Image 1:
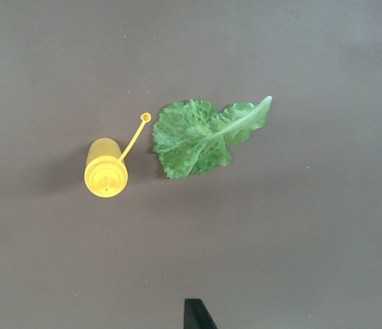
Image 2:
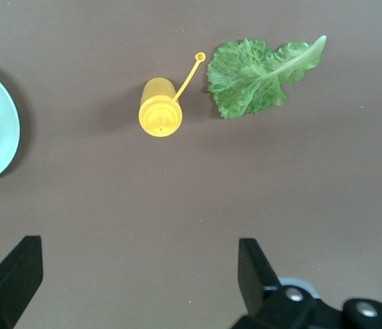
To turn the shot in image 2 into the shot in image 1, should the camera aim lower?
no
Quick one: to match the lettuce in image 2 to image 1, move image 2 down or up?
down
